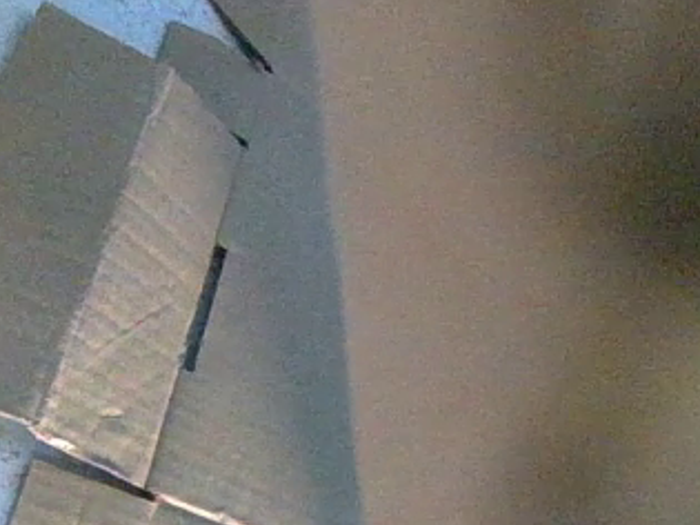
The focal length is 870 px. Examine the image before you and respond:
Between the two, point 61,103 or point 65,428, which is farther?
point 61,103

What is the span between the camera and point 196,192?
0.370m

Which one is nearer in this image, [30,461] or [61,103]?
[30,461]

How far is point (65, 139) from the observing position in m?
0.329

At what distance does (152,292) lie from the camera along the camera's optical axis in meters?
0.335

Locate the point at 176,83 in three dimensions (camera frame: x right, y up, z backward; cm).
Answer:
(-6.9, 7.1, -36.0)

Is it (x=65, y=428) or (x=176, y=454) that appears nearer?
(x=65, y=428)

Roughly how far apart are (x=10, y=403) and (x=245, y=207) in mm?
152

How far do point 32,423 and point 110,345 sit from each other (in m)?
0.043

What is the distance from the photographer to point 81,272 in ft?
1.018

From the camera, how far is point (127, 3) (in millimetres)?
381

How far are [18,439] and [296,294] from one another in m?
0.156

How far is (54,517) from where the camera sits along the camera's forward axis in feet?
0.958

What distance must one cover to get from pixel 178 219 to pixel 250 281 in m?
0.050

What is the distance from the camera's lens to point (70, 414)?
29.2cm

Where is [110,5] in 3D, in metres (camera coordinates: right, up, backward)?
(-0.098, 0.105, -0.373)

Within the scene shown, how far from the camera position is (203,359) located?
35.7 cm

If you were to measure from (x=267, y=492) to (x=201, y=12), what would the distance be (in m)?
0.222

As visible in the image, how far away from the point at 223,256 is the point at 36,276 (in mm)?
93

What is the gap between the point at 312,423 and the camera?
40.2cm

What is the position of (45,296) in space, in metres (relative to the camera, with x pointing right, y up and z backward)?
(-0.103, -0.012, -0.300)
